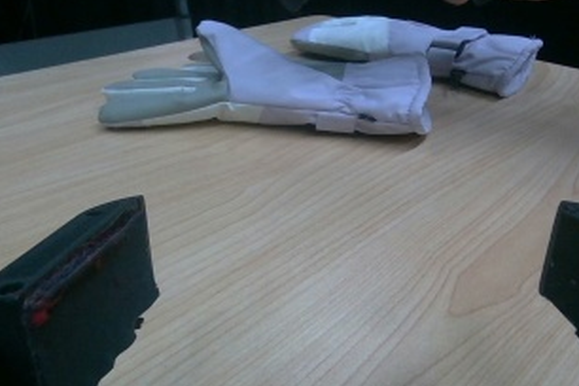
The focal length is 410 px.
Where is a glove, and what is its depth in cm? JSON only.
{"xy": [485, 61], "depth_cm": 34.7}
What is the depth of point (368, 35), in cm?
40.7
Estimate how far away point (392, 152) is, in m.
0.28
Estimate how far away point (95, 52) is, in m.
1.44
